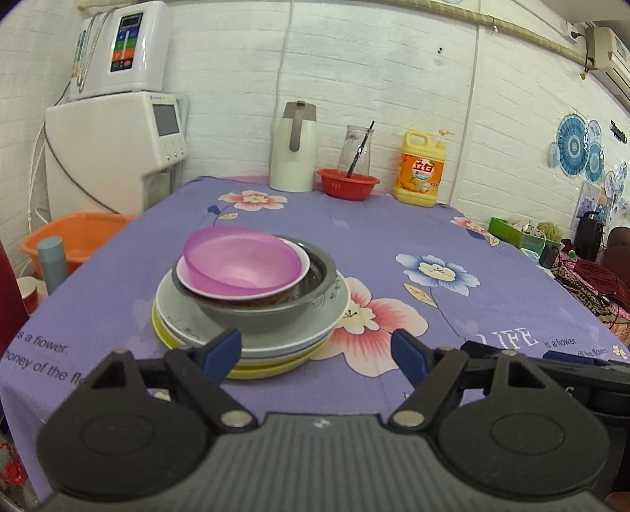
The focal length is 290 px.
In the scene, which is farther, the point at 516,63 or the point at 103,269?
the point at 516,63

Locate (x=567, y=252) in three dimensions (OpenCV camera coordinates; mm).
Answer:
(1167, -46, 1058)

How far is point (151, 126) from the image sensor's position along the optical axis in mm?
588

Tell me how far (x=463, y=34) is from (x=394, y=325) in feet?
3.52

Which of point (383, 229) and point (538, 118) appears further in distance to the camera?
point (538, 118)

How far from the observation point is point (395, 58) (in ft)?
2.54

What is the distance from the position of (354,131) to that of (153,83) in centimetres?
59.5

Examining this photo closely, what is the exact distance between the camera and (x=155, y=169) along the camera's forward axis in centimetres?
63.8

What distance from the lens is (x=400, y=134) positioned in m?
0.89

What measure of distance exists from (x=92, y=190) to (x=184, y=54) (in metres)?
0.52

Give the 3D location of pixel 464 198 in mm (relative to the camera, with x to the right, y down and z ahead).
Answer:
(528, -244, 1014)

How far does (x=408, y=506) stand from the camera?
35 mm

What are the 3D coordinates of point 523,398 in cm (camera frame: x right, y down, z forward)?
(5.2, 3.6, 5.8)

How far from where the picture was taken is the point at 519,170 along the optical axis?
981 mm

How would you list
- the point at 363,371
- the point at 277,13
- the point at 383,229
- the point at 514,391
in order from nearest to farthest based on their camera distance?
the point at 514,391 < the point at 363,371 < the point at 383,229 < the point at 277,13

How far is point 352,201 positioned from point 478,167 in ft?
1.86

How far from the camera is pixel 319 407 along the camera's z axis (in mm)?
200

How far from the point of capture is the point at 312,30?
711mm

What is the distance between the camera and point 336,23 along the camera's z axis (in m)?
0.71

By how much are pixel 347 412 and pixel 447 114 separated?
1.00m

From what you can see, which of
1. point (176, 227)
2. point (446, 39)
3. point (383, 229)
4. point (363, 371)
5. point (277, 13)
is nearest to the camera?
point (363, 371)

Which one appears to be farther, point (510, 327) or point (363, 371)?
point (510, 327)

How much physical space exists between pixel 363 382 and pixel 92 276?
13.39 inches
